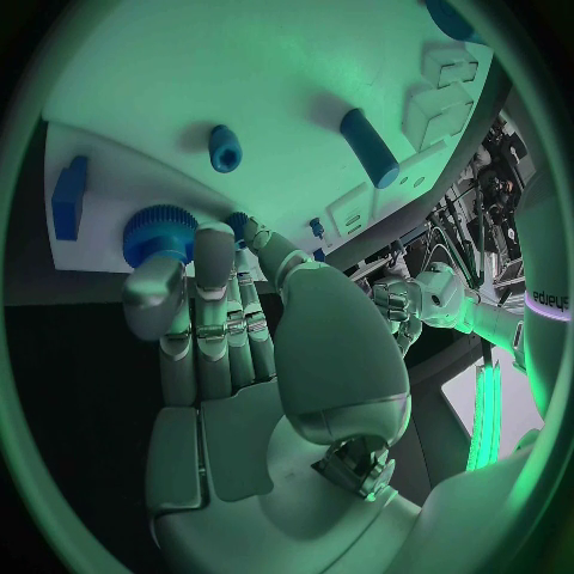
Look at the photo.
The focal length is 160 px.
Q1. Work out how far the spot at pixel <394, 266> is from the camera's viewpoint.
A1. 1379 mm

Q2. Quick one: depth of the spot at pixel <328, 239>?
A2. 242 mm

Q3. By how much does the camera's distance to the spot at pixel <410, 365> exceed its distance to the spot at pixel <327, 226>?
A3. 2205 mm

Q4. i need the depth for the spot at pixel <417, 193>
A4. 216 mm

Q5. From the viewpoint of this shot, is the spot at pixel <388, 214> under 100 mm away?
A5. No

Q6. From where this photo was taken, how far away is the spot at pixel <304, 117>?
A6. 63 mm

